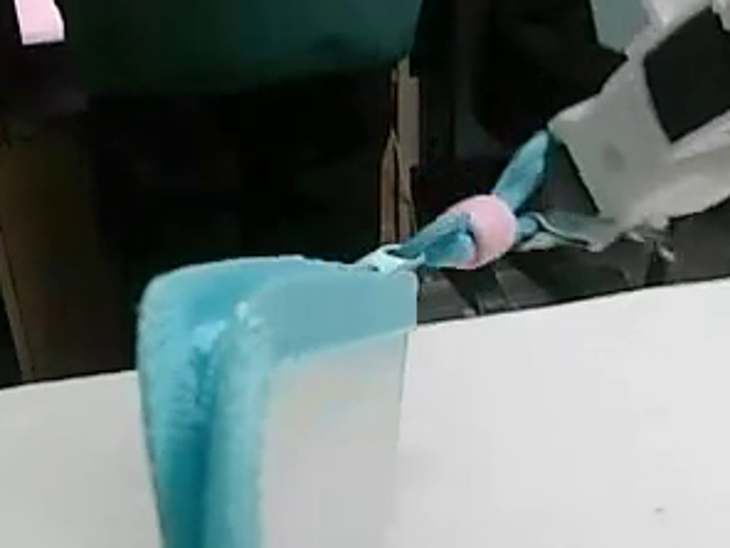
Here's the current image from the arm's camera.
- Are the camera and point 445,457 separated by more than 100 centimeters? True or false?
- false
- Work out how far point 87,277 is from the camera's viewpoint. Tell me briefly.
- The image puts point 87,277 at a depth of 147.9 centimeters.
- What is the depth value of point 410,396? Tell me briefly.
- The camera is separated from point 410,396 by 61.4 centimeters.
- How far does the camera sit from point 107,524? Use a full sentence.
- The distance between the camera and point 107,524 comes out to 51.4 centimeters.
